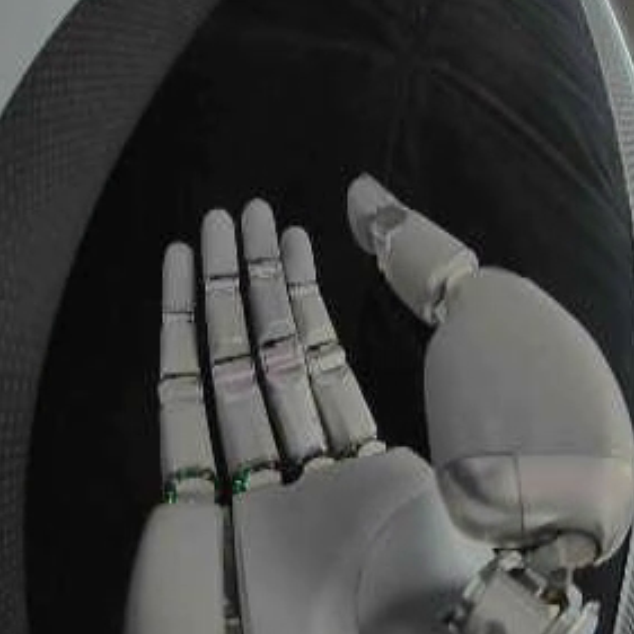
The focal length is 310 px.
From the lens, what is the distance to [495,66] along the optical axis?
912mm

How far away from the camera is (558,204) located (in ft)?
2.841

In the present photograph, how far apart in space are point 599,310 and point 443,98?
89.1 cm

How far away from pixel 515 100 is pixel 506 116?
135 millimetres

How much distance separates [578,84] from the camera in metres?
1.088

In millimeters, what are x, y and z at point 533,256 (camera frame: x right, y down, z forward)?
(686, -147, 793)

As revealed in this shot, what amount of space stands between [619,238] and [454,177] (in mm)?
1063

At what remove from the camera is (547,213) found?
0.841 m

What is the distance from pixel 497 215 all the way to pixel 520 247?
0.112m

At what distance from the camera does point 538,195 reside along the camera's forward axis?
845 millimetres

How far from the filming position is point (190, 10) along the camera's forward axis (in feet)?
0.930

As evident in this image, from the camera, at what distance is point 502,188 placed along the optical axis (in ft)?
2.650

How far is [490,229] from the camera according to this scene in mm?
771

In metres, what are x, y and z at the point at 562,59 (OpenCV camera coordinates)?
(1.359, -1.186, 1.078)

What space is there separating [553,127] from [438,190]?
2.691 feet

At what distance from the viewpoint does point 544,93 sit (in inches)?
38.45

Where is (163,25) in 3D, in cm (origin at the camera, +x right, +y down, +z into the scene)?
(-18.5, -24.3, 25.6)
